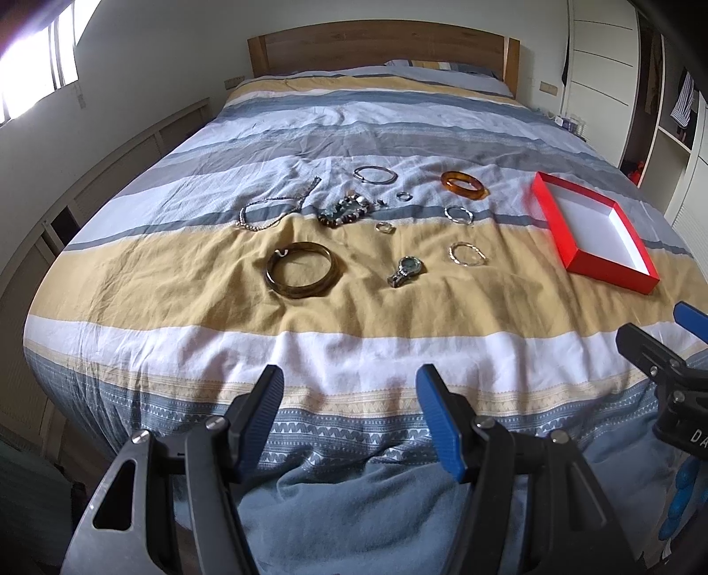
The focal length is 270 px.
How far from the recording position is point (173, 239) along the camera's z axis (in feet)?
1.10

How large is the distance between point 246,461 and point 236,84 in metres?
2.29

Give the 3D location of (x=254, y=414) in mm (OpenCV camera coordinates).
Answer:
(-32, 39, 81)

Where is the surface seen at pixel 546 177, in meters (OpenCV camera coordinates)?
(0.339, -0.209, 0.346)

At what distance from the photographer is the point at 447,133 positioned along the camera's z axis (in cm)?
55.4

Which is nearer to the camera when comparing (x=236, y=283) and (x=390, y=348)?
(x=390, y=348)

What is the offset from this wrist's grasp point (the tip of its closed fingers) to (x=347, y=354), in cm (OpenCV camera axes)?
(-0.2, 1.0, 8.5)

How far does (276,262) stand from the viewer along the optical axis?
28.6 centimetres

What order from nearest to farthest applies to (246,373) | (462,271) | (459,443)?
1. (459,443)
2. (246,373)
3. (462,271)

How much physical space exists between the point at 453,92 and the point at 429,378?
1.51 m

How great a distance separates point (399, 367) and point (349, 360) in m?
0.04

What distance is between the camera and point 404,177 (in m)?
0.40

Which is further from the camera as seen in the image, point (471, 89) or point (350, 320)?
point (471, 89)

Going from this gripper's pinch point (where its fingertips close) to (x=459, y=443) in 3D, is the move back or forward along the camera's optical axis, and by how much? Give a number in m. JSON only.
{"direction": "back", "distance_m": 0.063}

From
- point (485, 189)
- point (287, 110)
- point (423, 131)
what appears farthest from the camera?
point (287, 110)

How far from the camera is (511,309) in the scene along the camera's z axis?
0.23 metres

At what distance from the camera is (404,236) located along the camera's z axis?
307 millimetres

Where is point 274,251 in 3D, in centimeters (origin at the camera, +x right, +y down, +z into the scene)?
(-8.5, -5.3, 29.4)

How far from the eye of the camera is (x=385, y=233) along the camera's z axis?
316mm

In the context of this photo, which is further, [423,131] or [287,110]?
[287,110]

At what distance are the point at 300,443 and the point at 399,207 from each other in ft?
0.98

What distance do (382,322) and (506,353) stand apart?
112 millimetres

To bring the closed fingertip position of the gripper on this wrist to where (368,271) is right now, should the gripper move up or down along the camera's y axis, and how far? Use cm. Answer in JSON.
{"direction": "up", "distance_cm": 6.1}

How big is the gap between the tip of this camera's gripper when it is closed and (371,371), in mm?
71

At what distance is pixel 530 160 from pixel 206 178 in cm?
70.4

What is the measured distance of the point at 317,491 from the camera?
0.496 feet

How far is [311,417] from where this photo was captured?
182 mm
